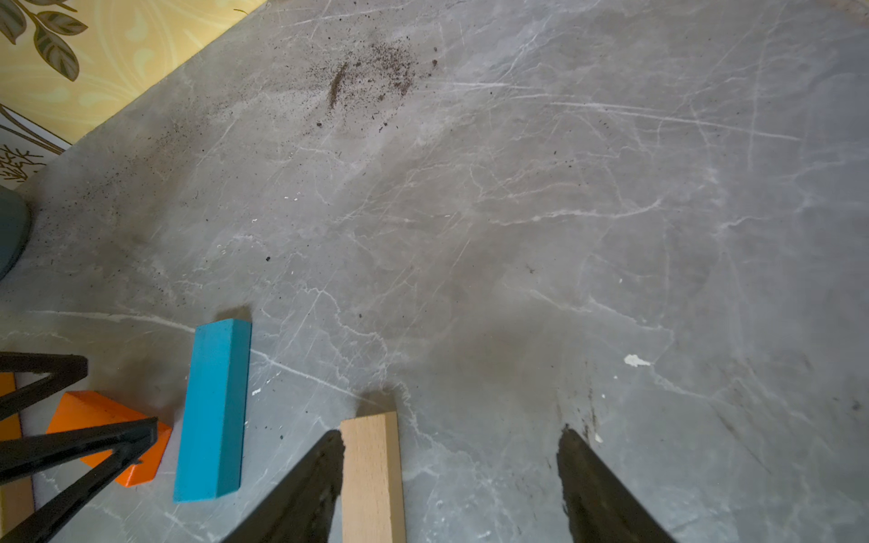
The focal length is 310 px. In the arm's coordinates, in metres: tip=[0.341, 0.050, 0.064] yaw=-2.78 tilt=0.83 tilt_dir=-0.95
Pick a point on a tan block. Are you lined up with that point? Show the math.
Tan block: at (371, 471)
Where the gripper would land if lowered straight down: (479, 425)
Gap right in the picture ≈ -0.049 m
Gap up in the picture ≈ -0.019 m
Picture right, in the arm's axes = (cos(yaw), sin(yaw)) = (cos(-2.78), sin(-2.78)) = (-0.935, -0.354)
Picture up, in the arm's axes = (-sin(yaw), cos(yaw)) = (0.354, -0.935)
Move = gap right × picture right + gap up × picture up = -0.049 × (-0.935, -0.354) + (-0.019) × (0.354, -0.935) = (0.039, 0.035) m
Goal = tip + move = (0.341, 0.050) + (0.039, 0.035) = (0.380, 0.085) m
Length of the move = √(0.039² + 0.035²) = 0.052 m
Lined up (within 0.02 m)? 0.052 ≥ 0.02, so no
